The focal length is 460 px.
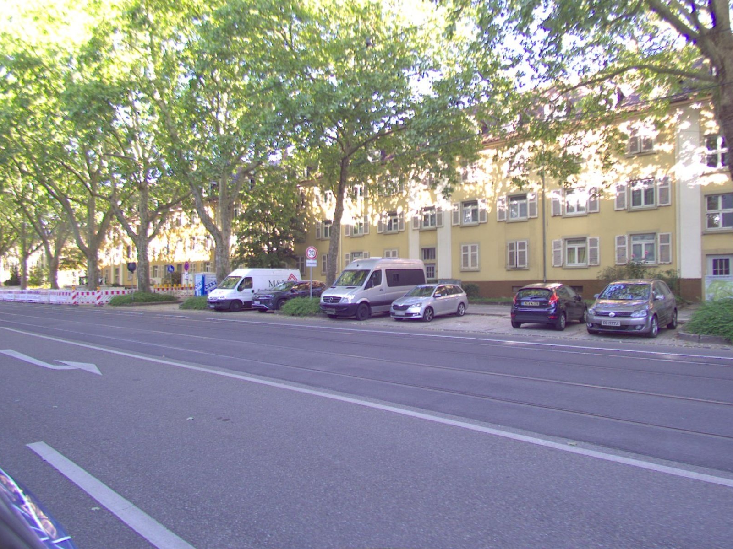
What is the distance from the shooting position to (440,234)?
1250 inches

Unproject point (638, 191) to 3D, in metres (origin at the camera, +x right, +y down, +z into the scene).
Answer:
(14.81, -4.42, 24.17)

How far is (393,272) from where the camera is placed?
20614 mm

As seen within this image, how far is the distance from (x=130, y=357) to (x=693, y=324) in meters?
15.4

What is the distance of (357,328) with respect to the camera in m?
15.8

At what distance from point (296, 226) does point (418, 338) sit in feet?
91.0

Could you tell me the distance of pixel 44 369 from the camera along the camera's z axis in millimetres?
8269

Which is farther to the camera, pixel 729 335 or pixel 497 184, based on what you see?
pixel 497 184

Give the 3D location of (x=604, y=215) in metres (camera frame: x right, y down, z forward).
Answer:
(13.27, -3.19, 24.92)

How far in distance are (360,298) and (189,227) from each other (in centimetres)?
4069

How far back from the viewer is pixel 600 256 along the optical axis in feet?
82.0

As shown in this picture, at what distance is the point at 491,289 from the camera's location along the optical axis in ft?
96.0

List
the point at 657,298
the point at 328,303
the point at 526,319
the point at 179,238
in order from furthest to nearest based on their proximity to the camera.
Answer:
the point at 179,238 → the point at 328,303 → the point at 526,319 → the point at 657,298

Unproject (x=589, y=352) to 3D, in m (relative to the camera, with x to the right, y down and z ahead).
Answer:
(4.51, 1.54, 9.04)

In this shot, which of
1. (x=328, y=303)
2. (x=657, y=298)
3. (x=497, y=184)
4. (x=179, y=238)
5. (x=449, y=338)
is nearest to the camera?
(x=449, y=338)

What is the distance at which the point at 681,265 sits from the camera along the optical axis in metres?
22.4

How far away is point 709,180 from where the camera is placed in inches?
851

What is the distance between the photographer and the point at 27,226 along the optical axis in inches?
2228

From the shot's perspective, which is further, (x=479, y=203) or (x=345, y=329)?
(x=479, y=203)

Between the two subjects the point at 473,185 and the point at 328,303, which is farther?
the point at 473,185

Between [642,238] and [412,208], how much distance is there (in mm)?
15123

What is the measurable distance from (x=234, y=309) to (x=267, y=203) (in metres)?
16.2

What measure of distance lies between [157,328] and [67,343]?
3.51 m
